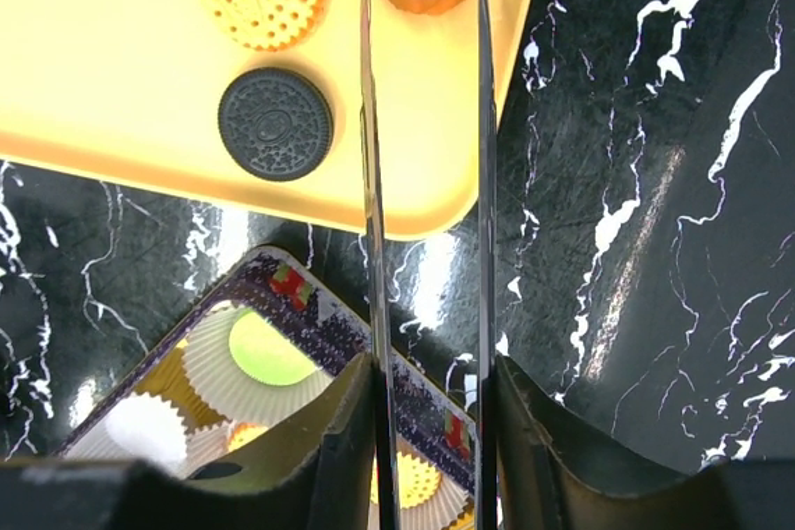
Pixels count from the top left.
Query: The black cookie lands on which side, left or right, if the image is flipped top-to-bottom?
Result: left
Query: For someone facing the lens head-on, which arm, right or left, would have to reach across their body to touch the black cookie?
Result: left
